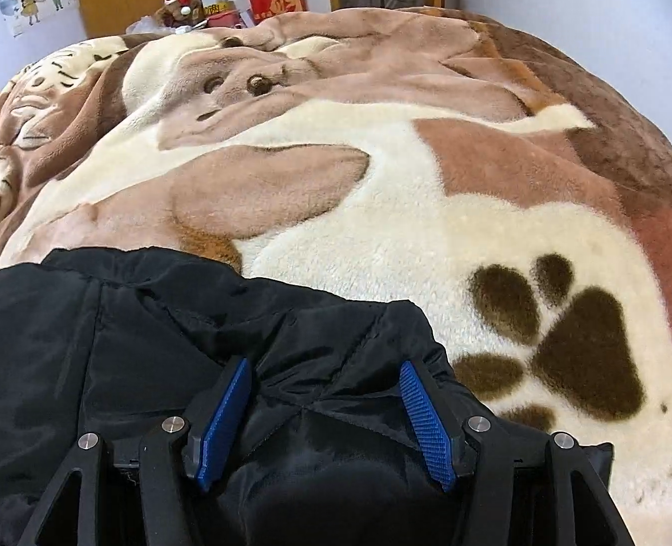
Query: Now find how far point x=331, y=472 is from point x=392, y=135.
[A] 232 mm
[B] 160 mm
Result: [A] 232 mm
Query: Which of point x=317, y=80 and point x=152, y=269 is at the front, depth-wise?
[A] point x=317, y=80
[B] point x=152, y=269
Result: [B] point x=152, y=269
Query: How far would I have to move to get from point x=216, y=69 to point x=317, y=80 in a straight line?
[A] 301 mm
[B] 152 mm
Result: [B] 152 mm
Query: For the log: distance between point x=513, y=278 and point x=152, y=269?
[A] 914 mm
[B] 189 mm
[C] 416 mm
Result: [B] 189 mm
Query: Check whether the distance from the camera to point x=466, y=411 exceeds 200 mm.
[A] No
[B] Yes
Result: [A] No
